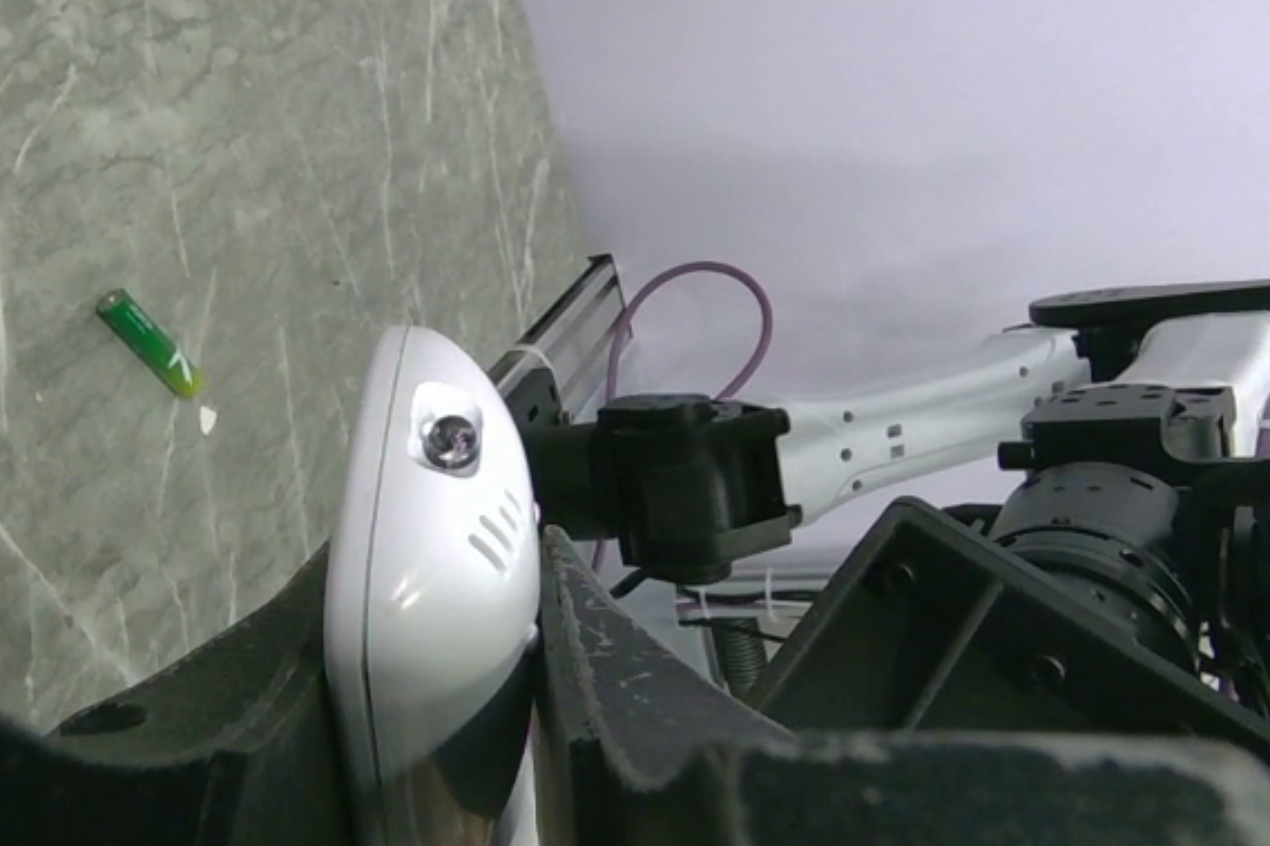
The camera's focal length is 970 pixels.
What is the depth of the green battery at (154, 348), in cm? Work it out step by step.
Real size ≈ 4.4 cm
Edge pixels: (105, 296), (195, 391)
Size in the image = √((195 - 105)² + (391 - 296)²) = 131 px
Depth = focal length × real size / size in the image = 970 × 4.4 / 131 = 32.6 cm
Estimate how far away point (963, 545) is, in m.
0.181
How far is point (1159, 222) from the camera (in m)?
0.616
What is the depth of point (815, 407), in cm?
47.3
